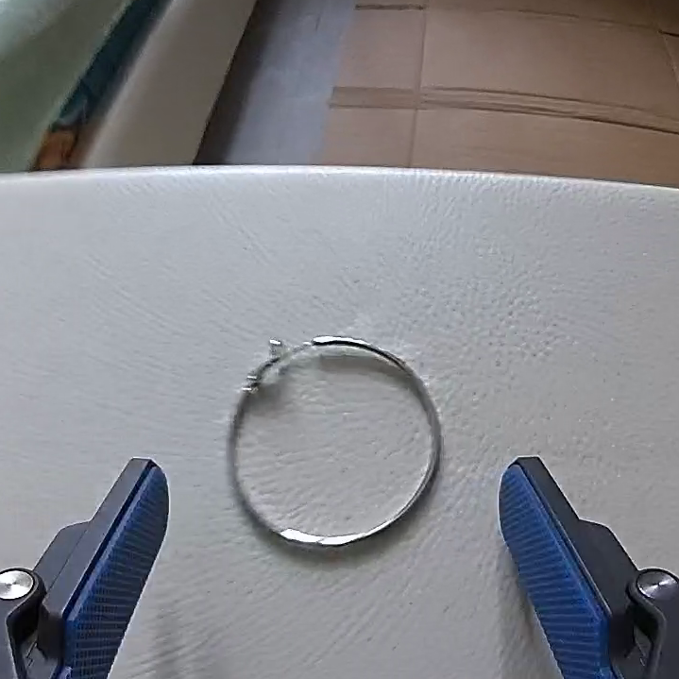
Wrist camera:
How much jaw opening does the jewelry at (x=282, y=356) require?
about 5.2 cm

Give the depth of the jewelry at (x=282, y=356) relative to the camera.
about 14.8 cm

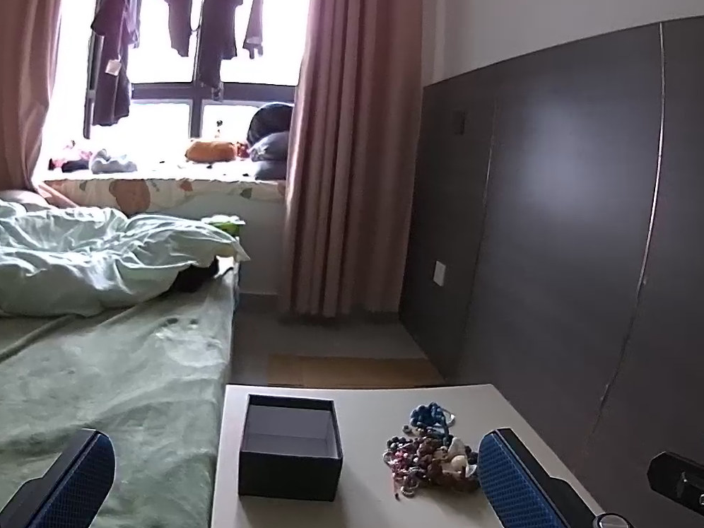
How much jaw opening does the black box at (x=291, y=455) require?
about 10.8 cm

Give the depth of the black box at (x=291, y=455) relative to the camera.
about 41.1 cm

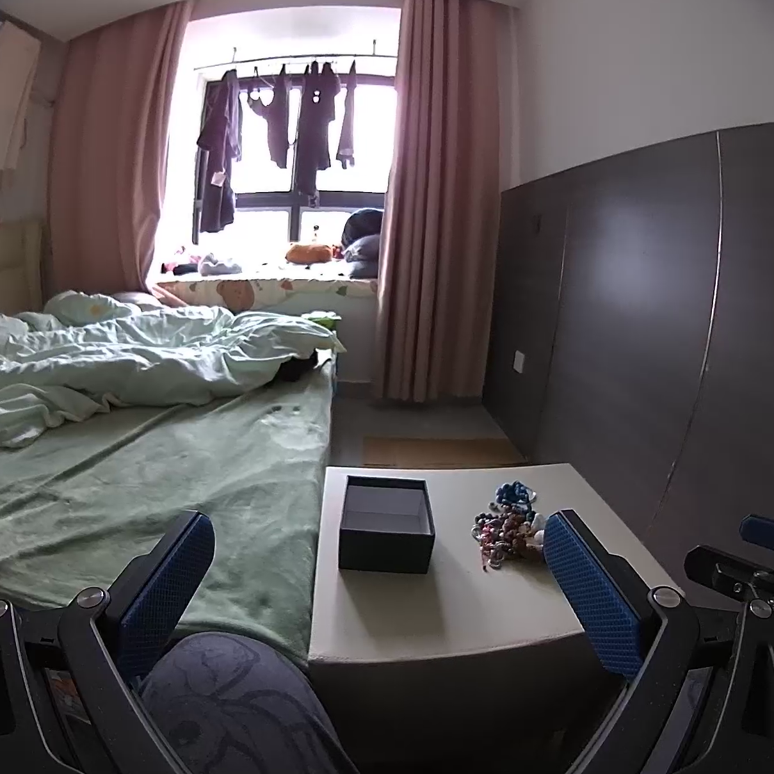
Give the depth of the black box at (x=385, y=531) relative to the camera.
about 40.2 cm

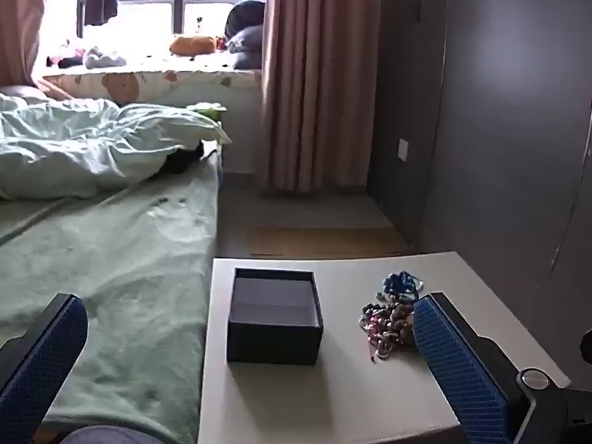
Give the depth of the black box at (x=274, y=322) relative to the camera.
about 41.6 cm

